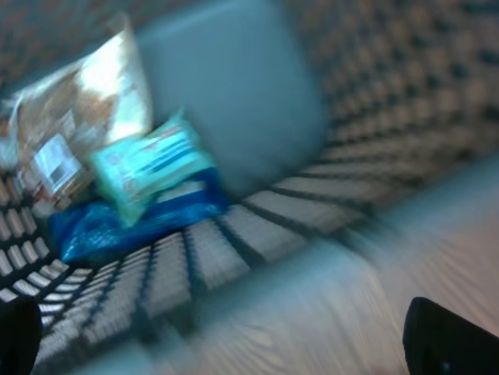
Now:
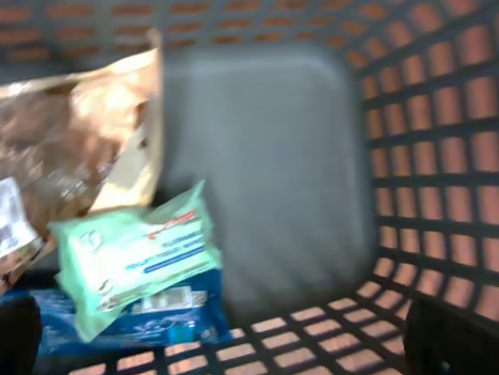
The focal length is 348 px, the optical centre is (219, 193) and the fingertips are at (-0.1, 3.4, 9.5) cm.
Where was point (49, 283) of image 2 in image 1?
[100, 198]
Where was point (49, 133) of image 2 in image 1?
[73, 100]
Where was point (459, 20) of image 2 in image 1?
out of view
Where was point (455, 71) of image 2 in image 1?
out of view
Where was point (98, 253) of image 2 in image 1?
[119, 165]
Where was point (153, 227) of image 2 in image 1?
[151, 140]
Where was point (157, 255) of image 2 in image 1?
[159, 158]
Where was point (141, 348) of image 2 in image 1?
[170, 230]
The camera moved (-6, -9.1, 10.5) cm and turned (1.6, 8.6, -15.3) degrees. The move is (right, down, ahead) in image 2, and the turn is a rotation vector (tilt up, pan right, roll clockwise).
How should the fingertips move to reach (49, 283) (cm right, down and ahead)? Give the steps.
In image 1: (100, 198)
Lens distortion: small
Corrected for the turn = (100, 198) rotated by (-1.6, -8.6, 15.3) degrees = (41, 167)
Shift in y = 167 - 283 = -116 px
Pixels from centre = 167 - 193 = -26 px
Depth = (focal length × move down - pixels from centre × move ahead) / shift = (348 × (-9.1) - (-26) × 10.5) / (-116) = (-3166.8 - (-273)) / (-116) = -2893.8 / (-116) = 24.9 cm
Right of the camera = (x - centre x) × depth / focal length = (49 - 219) × 24.9 / 348 = -12.2 cm
Down from the camera = (y - centre y) × depth / focal length = (283 - 193) × 24.9 / 348 = 6.4 cm
From the fingertips = (right, down, depth) - fingertips = (-12.2, 6.4, 24.9) - (-0.1, 3.4, 9.5) = (-12.1, 3.0, 15.4) cm
Would closing now pinch that exact spot? no
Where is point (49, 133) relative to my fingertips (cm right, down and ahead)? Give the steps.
In image 1: (73, 100)
Lens distortion: small
Corrected for the turn = (73, 100) rotated by (-1.6, -8.6, 15.3) degrees = (41, 59)
Shift in y = 59 - 133 = -74 px
Pixels from centre = 59 - 193 = -134 px
Depth = (focal length × move down - pixels from centre × move ahead) / shift = (348 × (-9.1) - (-134) × 10.5) / (-74) = (-3166.8 - (-1407)) / (-74) = -1759.8 / (-74) = 23.8 cm
Right of the camera = (x - centre x) × depth / focal length = (49 - 219) × 23.8 / 348 = -11.6 cm
Down from the camera = (y - centre y) × depth / focal length = (133 - 193) × 23.8 / 348 = -4.1 cm
From the fingertips = (right, down, depth) - fingertips = (-11.6, -4.1, 23.8) - (-0.1, 3.4, 9.5) = (-11.5, -7.5, 14.3) cm
Would closing now pinch that exact spot? no
